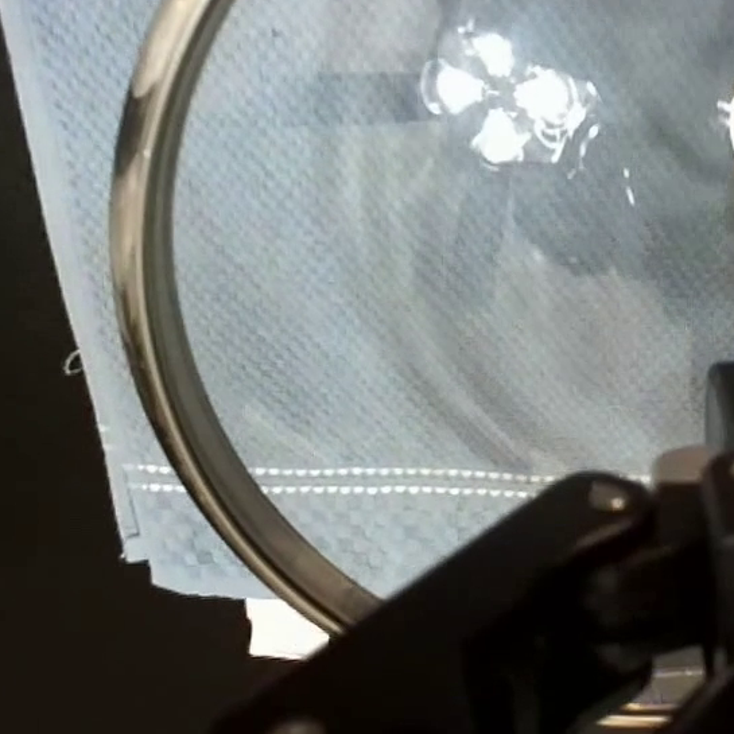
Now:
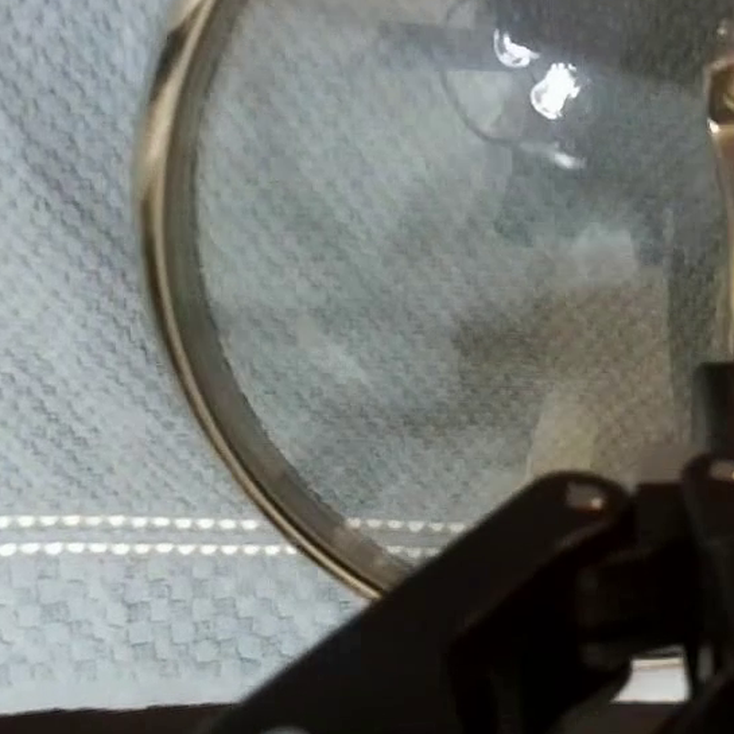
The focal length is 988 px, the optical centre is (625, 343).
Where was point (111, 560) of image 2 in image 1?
[448, 499]
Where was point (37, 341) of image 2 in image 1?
[411, 357]
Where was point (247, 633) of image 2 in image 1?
hidden
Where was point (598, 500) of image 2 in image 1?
on the gripper
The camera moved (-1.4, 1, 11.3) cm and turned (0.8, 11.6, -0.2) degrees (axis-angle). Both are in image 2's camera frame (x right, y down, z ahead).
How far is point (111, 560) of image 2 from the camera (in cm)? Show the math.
In image 1: (448, 499)
Lens distortion: small
Corrected for the turn = (448, 499) rotated by (-0.8, -11.6, 0.2) degrees = (229, 522)
Shift in x = 229 - 111 = 118 px
Pixels from centre = 229 - 625 = -396 px
Depth = (focal length * move right - pixels from centre * move ahead) / shift = (988 * (-1.4) - (-396) * 11.3) / 118 = (-1383.2 - (-4474.8)) / 118 = 3091.6 / 118 = 26.2 cm
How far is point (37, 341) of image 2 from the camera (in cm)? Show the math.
In image 1: (411, 357)
Lens distortion: small
Corrected for the turn = (411, 357) rotated by (-0.8, -11.6, 0.2) degrees = (189, 371)
Shift in x = 189 - 37 = 152 px
Pixels from centre = 189 - 625 = -436 px
Depth = (focal length * move right - pixels from centre * move ahead) / shift = (988 * (-1.4) - (-436) * 11.3) / 152 = (-1383.2 - (-4926.8)) / 152 = 3543.6 / 152 = 23.3 cm
